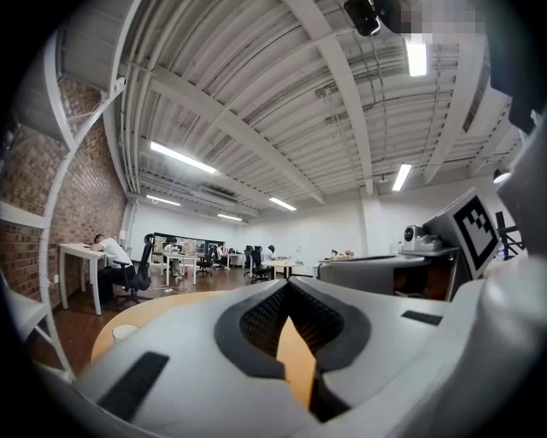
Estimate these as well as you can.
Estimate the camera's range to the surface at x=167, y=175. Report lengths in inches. About 112.7 in
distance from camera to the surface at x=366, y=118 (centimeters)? About 147.9 cm
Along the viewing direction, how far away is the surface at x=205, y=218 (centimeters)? About 461.9 cm
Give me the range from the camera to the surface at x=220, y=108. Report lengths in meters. About 1.320 m
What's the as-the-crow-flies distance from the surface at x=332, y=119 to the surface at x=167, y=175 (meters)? About 4.158 m
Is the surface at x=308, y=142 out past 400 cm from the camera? No
